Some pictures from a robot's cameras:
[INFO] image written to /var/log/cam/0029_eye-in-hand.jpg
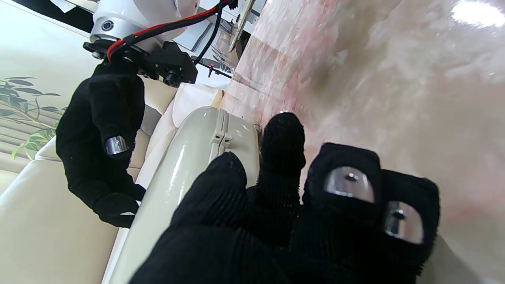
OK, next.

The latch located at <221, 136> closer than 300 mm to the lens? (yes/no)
yes
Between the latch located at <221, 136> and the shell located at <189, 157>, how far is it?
Roughly 35 mm.
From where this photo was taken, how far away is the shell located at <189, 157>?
The depth is 191 mm.
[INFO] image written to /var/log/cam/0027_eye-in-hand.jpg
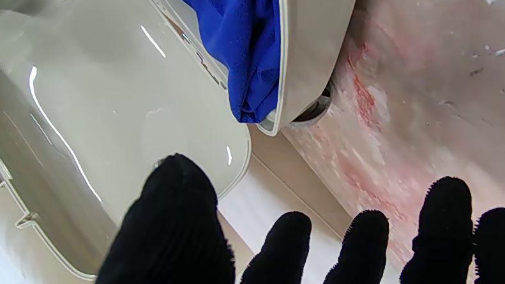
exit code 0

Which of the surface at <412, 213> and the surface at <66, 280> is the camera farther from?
The surface at <66, 280> is further.
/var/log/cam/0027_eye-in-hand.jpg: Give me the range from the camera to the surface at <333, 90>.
That's 274 mm.
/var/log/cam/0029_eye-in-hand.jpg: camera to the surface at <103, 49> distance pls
The camera is 215 mm from the surface at <103, 49>.
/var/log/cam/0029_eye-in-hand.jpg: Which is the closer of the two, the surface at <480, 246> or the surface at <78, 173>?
The surface at <480, 246> is closer to the camera.
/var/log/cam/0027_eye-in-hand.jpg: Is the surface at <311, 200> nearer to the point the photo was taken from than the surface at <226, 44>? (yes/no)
no
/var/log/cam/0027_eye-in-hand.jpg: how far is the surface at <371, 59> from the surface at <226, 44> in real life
My estimate is 88 mm.
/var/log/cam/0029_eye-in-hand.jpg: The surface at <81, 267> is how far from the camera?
Approximately 412 mm.
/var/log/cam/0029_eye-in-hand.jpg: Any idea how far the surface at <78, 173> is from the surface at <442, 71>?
It's about 264 mm.
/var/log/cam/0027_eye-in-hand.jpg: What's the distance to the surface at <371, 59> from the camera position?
About 212 mm.
